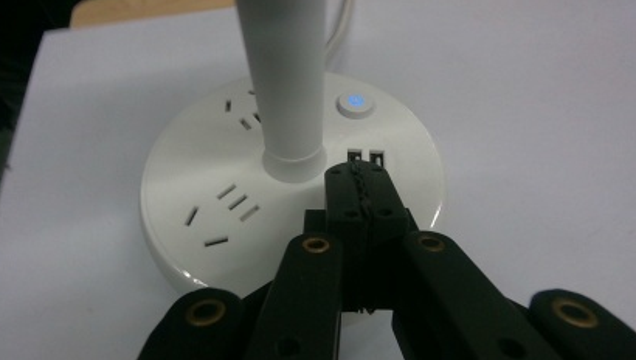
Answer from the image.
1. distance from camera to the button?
Depth: 14.6cm.
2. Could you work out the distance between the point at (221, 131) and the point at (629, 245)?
~18.0cm
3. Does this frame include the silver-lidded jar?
No.
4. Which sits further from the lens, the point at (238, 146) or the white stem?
My answer is the point at (238, 146).
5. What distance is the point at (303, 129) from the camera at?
Approximately 10.8cm.
